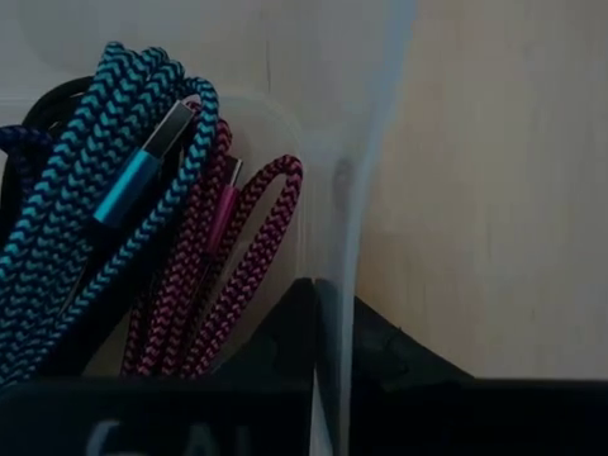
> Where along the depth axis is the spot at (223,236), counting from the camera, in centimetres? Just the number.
10.0
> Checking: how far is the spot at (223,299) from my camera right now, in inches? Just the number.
3.9
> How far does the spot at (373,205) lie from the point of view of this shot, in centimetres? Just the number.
11.6
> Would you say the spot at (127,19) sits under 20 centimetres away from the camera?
yes
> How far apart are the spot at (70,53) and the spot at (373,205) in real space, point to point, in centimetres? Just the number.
9.7
